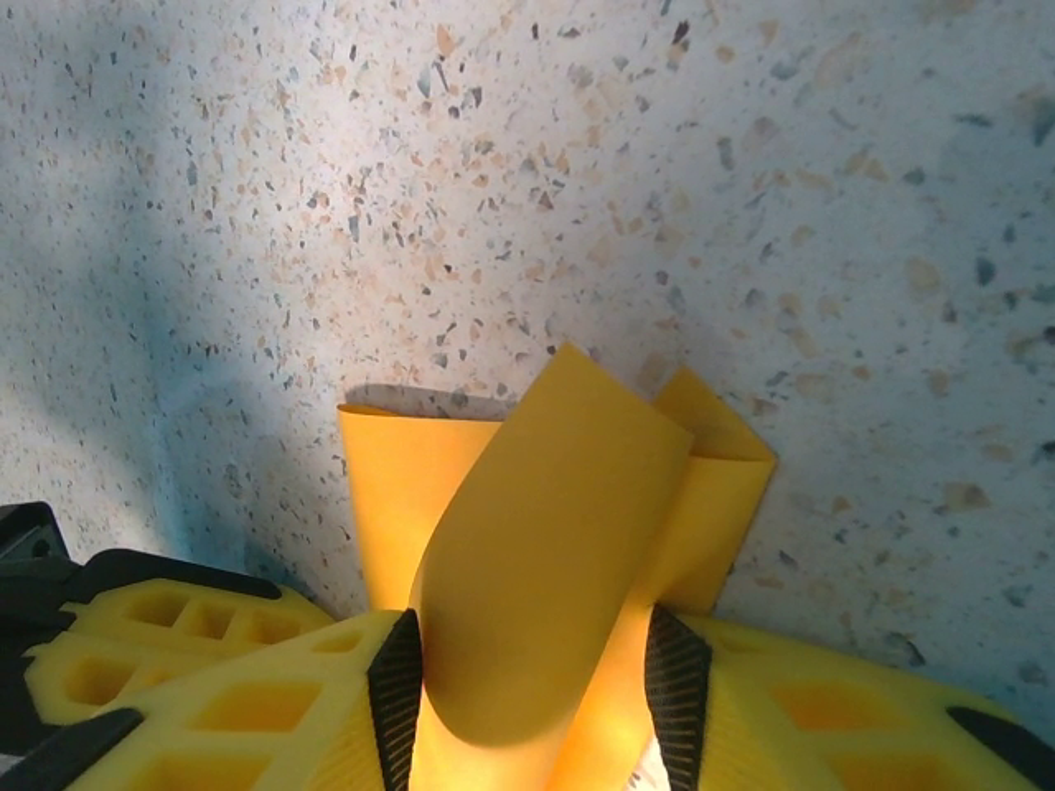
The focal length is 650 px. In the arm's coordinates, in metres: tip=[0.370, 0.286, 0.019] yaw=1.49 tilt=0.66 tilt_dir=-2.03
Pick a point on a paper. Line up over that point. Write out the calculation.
Paper: pixel (553, 546)
Going straight down, the gripper lands at: (539, 641)
Error right in the picture ≈ 0.003 m
Error up in the picture ≈ 0.016 m
Picture right, in the arm's axes = (cos(yaw), sin(yaw)) = (cos(1.49), sin(1.49)) = (0.081, 0.997)
Picture up, in the arm's axes = (-sin(yaw), cos(yaw)) = (-0.997, 0.081)
Move = error right · picture right + error up · picture up = 0.003 · (0.081, 0.997) + 0.016 · (-0.997, 0.081) = (-0.016, 0.004) m
Target = tip + move = (0.370, 0.286) + (-0.016, 0.004) = (0.354, 0.290) m
Length of the move = √((-0.016)² + 0.004²) = 0.016 m
Lined up to begin with (within 0.02 m)? 0.016 < 0.02, so yes
